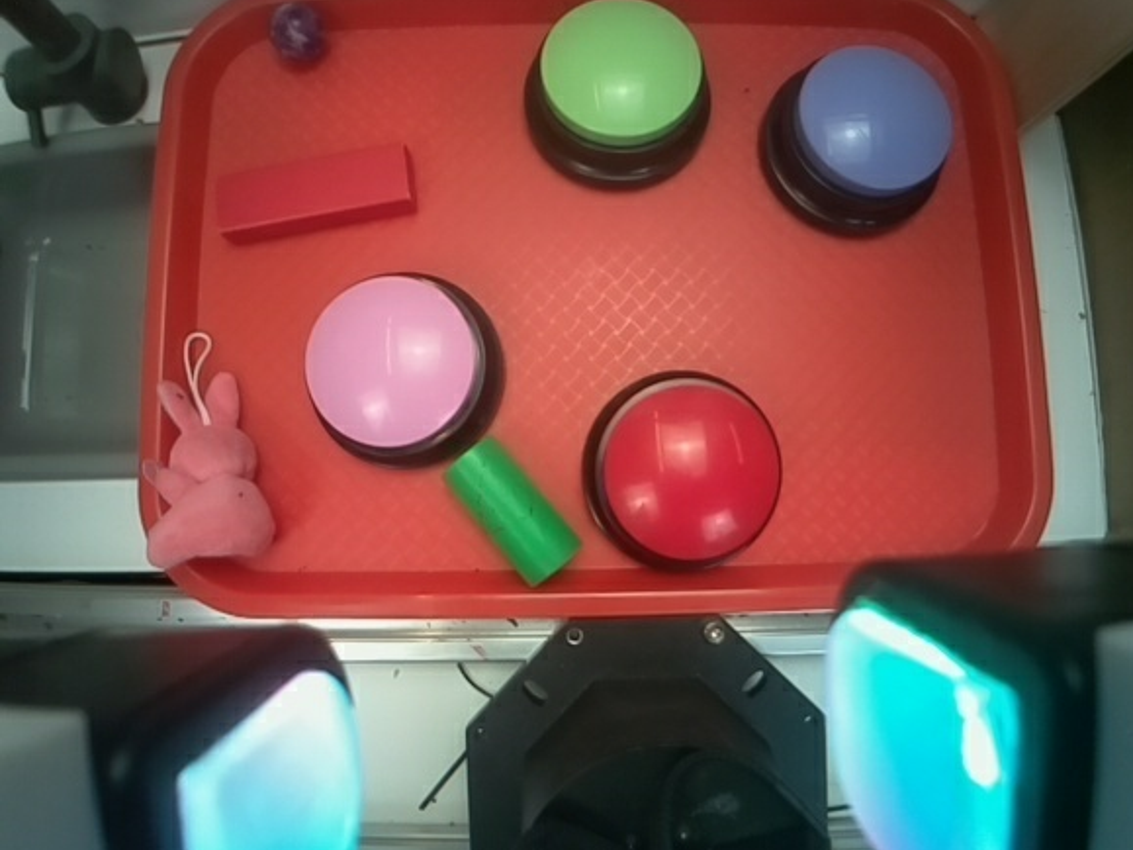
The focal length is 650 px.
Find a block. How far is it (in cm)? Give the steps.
Location: (316, 192)
Edges: (215, 211), (414, 177)
Span in pixels = sqrt((414 - 215)**2 + (211 - 177)**2) = 202 px
Actual span ~ 9.3 cm
Distance from the camera = focal length * actual span / span in pixels = 650 * 9.3 / 202 = 29.9 cm
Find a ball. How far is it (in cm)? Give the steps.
Location: (294, 30)
Edges: (291, 3), (303, 66)
Span in pixels = sqrt((303 - 291)**2 + (66 - 3)**2) = 64 px
Actual span ~ 2.9 cm
Distance from the camera = focal length * actual span / span in pixels = 650 * 2.9 / 64 = 29.5 cm
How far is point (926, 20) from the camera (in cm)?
30.6
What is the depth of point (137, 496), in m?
0.290
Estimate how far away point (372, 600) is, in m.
0.274
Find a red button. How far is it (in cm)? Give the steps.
Location: (689, 469)
Edges: (584, 471), (779, 471)
Span in pixels = 779 - 584 = 195 px
Actual span ~ 8.1 cm
Distance from the camera = focal length * actual span / span in pixels = 650 * 8.1 / 195 = 27.0 cm
